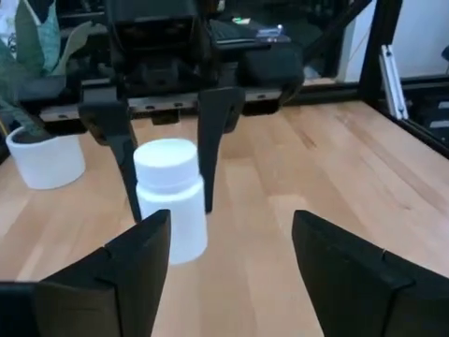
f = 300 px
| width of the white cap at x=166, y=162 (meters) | 0.03 |
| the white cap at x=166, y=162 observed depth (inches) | 6 |
